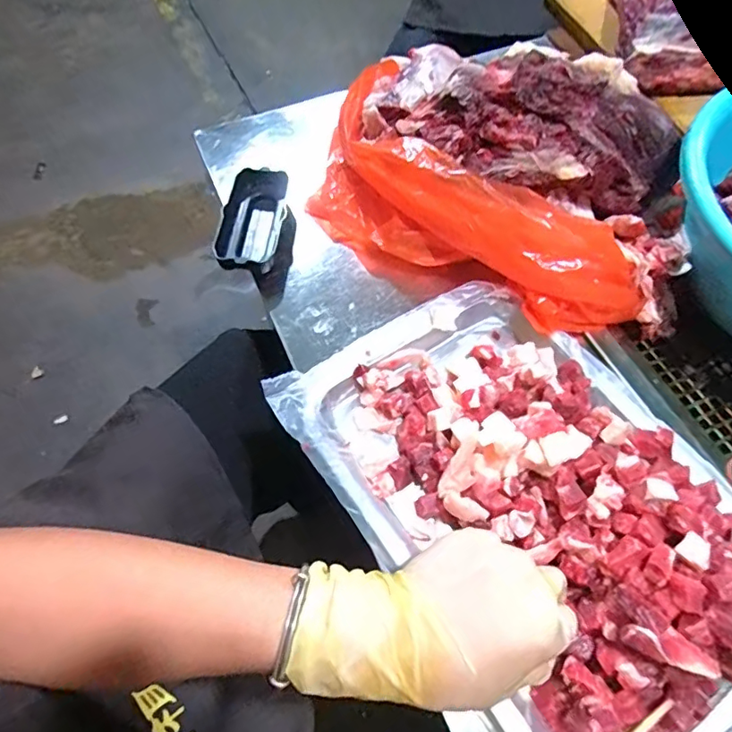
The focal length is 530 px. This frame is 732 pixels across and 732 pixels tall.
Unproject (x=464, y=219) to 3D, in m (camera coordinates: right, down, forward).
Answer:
(0.078, -0.115, 0.416)

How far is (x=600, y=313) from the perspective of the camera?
1.383ft

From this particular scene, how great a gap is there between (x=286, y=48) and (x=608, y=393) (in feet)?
5.13

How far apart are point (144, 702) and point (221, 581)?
0.17m

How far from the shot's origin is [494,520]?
32.9 cm

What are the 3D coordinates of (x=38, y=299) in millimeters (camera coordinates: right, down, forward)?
(-680, -138, 1098)

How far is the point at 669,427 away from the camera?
0.37 meters

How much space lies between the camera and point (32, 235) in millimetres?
1195

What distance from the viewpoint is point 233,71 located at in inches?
61.27

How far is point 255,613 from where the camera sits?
251mm

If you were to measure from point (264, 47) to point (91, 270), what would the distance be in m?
0.88

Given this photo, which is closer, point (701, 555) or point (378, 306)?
point (701, 555)

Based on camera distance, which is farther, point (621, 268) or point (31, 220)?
point (31, 220)

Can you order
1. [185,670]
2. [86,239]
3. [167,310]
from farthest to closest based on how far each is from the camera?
[86,239]
[167,310]
[185,670]

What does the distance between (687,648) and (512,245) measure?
27.5 centimetres

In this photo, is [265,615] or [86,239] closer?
[265,615]

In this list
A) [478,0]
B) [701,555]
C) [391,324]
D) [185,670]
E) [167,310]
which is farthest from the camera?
[167,310]

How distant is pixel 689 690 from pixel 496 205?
0.33 meters

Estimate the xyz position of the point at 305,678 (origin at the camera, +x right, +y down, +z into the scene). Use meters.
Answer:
(-0.027, 0.140, 0.238)

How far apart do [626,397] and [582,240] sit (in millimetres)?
120

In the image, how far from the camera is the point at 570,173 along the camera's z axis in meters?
0.41

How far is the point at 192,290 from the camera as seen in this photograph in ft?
3.71

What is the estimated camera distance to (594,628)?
297 mm
